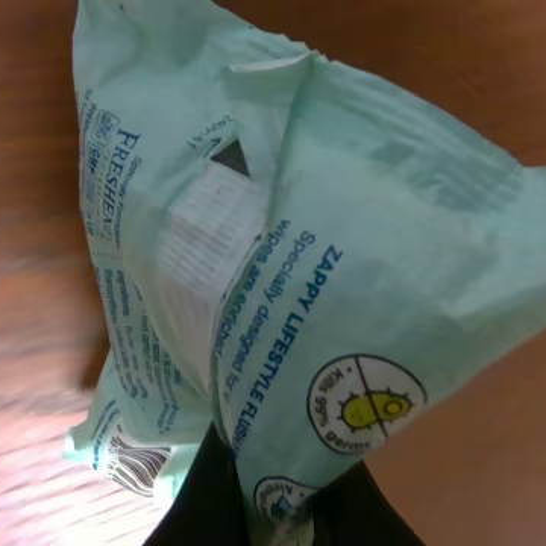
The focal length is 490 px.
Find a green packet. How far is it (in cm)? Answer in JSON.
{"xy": [337, 252], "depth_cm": 7.1}
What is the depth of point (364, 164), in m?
0.079
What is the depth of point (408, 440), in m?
0.200
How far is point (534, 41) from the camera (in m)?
0.198
